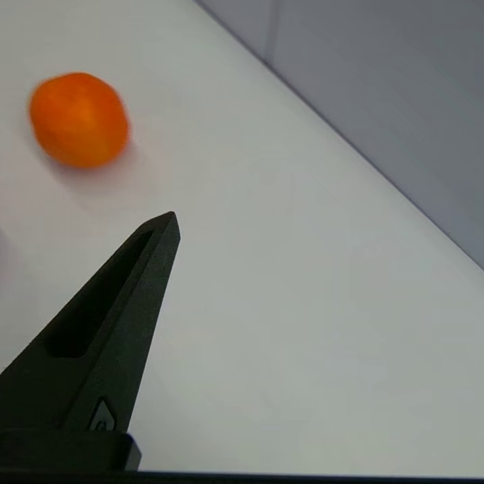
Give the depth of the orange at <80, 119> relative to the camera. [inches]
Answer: 13.7 inches.
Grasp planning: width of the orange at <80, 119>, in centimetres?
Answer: 7.5 centimetres.
